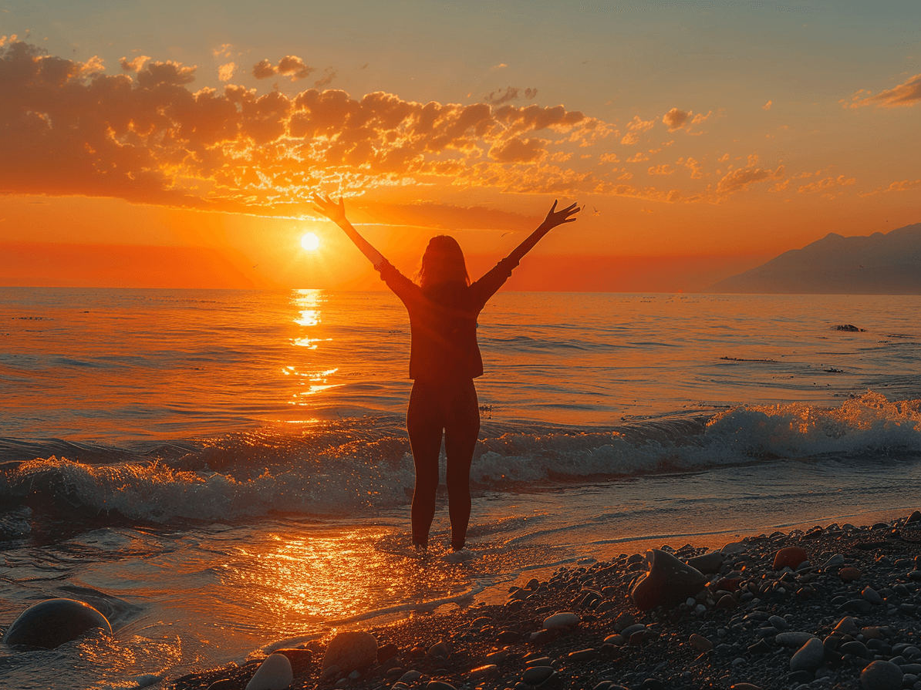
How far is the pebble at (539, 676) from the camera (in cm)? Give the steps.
Opposite edges: (522, 676), (553, 671)
Physical span ≈ 17.0 cm
Apparent span = √((553 − 522)² + (676 − 671)²) = 31 px
Focal length ≈ 630 px
Distance = focal length × physical span / apparent span = 630 × 17.0 / 31 = 345.5 cm
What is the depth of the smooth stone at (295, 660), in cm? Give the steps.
Opposite edges: (274, 652), (312, 652)
Physical span ≈ 24.5 cm
Apparent span = 312 − 274 = 38 px
Distance = focal length × physical span / apparent span = 630 × 24.5 / 38 = 406.2 cm
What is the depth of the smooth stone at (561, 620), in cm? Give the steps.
Opposite edges: (544, 620), (579, 620)
Physical span ≈ 23.0 cm
Apparent span = 579 − 544 = 35 px
Distance = focal length × physical span / apparent span = 630 × 23.0 / 35 = 414.0 cm
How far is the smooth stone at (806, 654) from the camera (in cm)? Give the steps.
Opposite edges: (791, 670), (821, 641)
Physical span ≈ 20.8 cm
Apparent span = √((821 − 791)² + (670 − 641)²) = 42 px
Distance = focal length × physical span / apparent span = 630 × 20.8 / 42 = 312.0 cm
